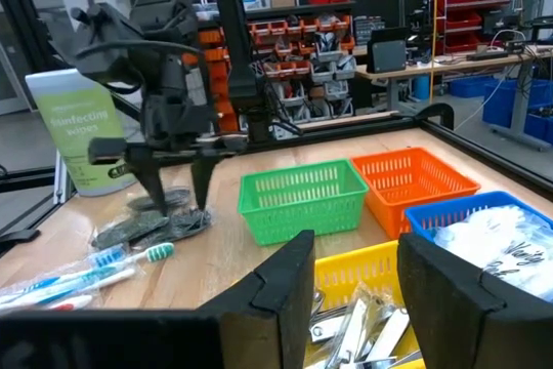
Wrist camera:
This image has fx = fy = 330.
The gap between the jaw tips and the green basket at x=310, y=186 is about 37.7cm.
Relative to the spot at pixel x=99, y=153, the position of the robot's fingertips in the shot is lower.
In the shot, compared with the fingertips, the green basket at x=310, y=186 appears higher.
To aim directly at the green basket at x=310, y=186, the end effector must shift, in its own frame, down.
